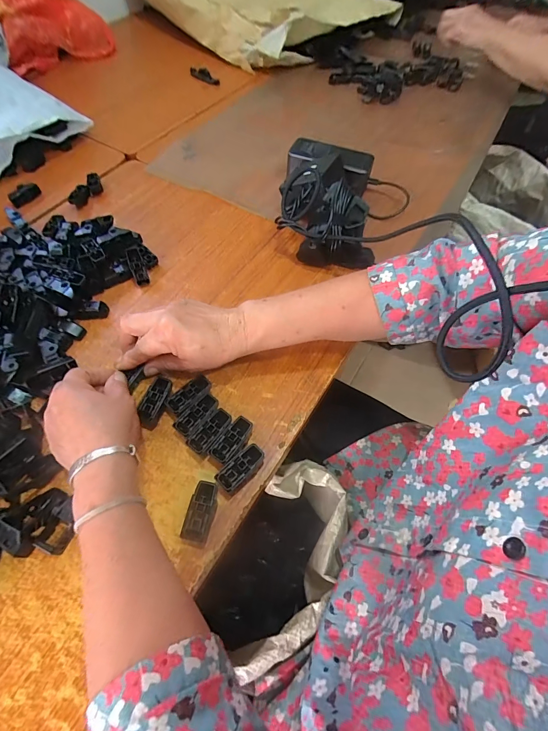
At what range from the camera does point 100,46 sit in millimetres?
883

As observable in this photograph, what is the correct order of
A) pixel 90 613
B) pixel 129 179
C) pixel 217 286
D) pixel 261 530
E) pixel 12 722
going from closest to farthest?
1. pixel 90 613
2. pixel 12 722
3. pixel 217 286
4. pixel 261 530
5. pixel 129 179

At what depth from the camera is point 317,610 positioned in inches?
13.69

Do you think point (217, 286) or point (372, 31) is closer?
point (217, 286)

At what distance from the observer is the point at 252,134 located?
690 mm

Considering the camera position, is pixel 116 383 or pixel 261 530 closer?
pixel 116 383

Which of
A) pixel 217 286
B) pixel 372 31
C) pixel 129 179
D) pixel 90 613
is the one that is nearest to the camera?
pixel 90 613

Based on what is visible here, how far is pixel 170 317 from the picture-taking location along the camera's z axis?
33.1cm

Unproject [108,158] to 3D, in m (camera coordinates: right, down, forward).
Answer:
(-0.303, -0.378, 0.627)

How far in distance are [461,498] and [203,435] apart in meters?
0.233

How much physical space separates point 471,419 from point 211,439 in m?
0.232

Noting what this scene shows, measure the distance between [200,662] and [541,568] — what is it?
0.196 m

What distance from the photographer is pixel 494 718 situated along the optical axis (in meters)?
0.147

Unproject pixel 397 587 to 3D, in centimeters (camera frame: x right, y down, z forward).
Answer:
(10.6, 19.0, 29.4)

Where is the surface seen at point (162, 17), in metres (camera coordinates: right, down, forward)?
(-0.317, -0.994, 0.977)

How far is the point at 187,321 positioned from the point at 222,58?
2.895 ft

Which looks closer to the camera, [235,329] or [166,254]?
[235,329]

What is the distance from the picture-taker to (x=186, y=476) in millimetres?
339

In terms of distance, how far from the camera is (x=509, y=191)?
0.834m

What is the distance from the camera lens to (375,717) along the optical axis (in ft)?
0.648

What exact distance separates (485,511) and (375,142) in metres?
0.698

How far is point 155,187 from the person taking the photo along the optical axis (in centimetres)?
57.4

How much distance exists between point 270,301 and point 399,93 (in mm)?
734
